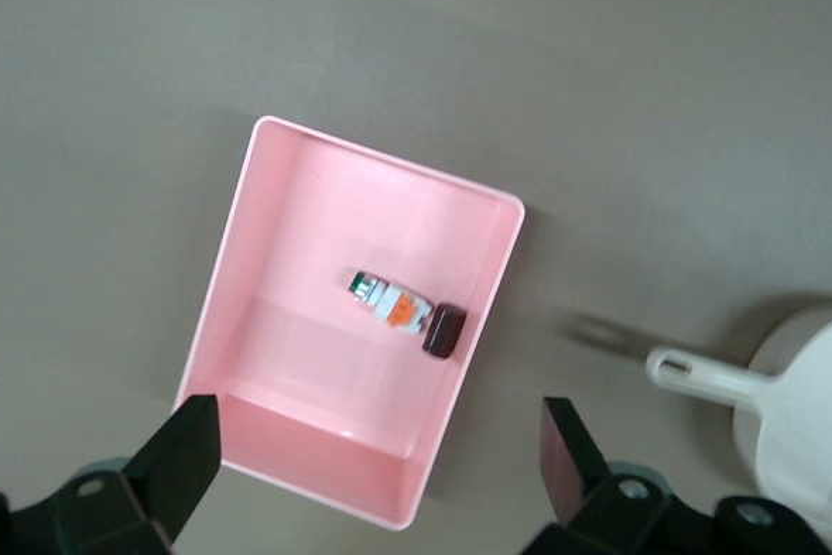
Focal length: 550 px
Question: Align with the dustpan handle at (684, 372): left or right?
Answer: right

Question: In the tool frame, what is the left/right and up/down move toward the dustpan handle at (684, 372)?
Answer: right 26.2 cm and down 10.8 cm

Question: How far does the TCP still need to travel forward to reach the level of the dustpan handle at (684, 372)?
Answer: around 33.6 cm

